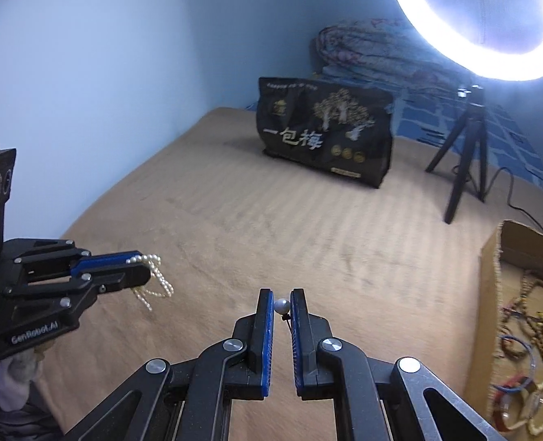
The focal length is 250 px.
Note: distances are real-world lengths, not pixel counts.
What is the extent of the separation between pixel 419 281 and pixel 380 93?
0.245m

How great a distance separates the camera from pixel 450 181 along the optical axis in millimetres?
363

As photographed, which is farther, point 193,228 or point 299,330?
point 193,228

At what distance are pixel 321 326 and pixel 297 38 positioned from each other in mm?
1108

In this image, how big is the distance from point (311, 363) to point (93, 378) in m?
0.282

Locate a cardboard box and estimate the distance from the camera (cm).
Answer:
[486,287], 18.6 cm

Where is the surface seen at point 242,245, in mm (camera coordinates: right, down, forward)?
(-36, 31, 308)

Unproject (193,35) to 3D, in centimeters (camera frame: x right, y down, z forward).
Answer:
(-20.2, -46.9, 48.4)

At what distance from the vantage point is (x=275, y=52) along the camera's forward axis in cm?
77.6

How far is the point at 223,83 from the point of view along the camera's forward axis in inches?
25.34

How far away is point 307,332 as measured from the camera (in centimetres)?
8.4

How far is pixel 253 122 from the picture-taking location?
0.585 meters

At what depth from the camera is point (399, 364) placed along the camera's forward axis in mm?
61

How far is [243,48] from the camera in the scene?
64.6cm

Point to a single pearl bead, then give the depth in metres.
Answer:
(281, 305), 0.114 metres

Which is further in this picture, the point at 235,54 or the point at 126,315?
the point at 235,54

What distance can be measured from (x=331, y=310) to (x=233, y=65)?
71.4 centimetres

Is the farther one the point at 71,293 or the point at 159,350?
the point at 159,350

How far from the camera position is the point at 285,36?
0.778 metres
